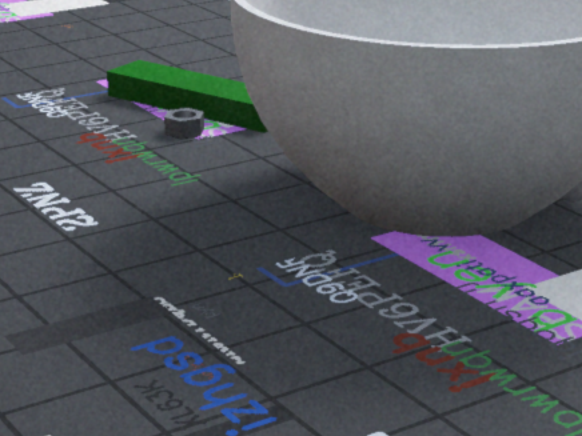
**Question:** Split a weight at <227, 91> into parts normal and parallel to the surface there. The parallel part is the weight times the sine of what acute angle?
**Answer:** 1°

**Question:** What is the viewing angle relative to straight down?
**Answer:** 67°

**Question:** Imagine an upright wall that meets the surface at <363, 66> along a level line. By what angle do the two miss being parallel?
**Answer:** 2°

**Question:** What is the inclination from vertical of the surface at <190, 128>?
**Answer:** 0°

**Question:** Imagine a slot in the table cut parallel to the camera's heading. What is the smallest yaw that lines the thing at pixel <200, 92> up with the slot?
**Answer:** 55°

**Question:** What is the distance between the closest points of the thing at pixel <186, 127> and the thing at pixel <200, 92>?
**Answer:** 12 millimetres

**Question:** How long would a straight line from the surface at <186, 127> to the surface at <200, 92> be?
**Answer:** 29 millimetres

